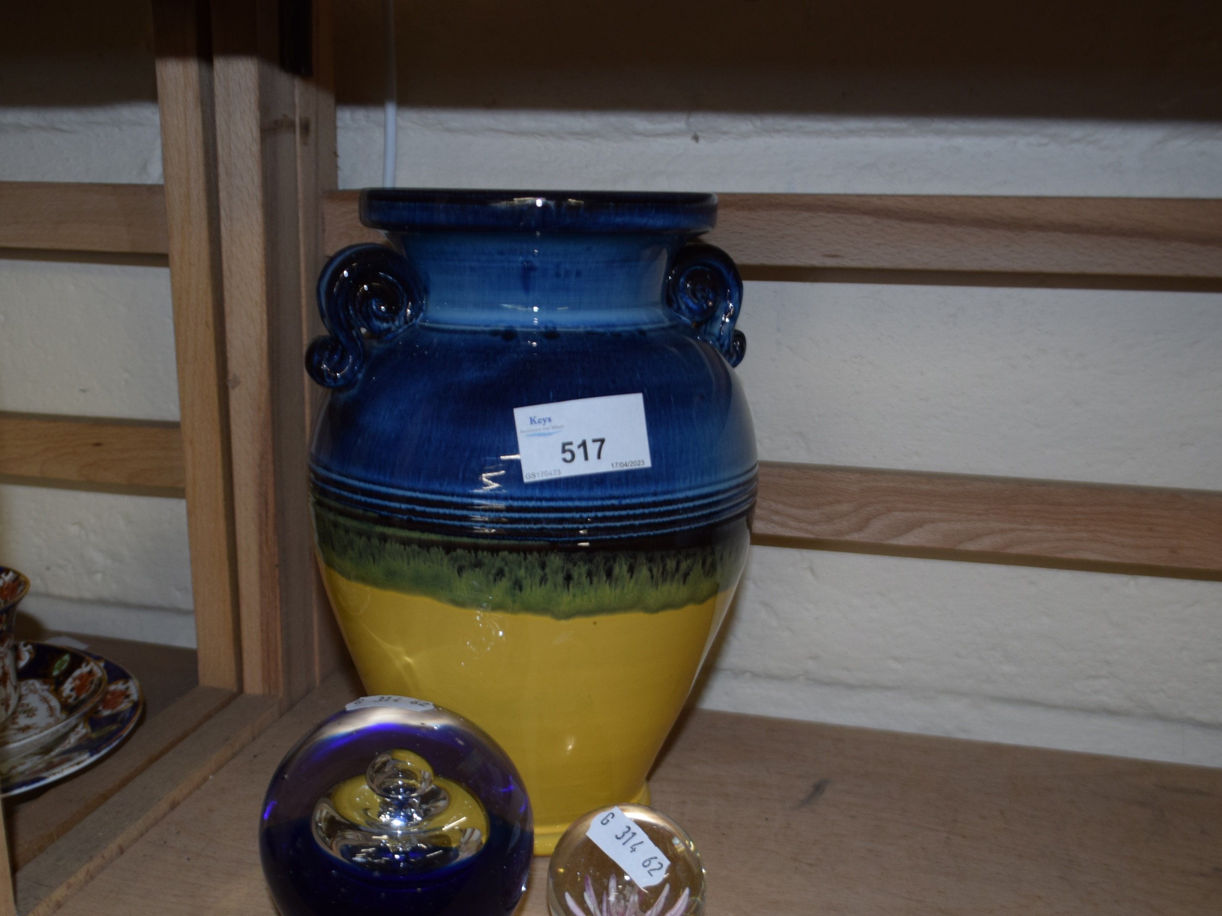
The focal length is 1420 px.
Q: Before I do anything, I need to know how wide the glazed terracotta vase is. Roughly is fine.
A: 150 mm
Q: Actual length of the vase rim, please. Roughly is fine.
A: 116 mm
Q: What's the physical length of the glazed terracotta vase? Roughly is fine.
A: 222 mm
Q: Guess how far the glazed terracotta vase is from the lens. Roughly is fine.
A: 459 mm
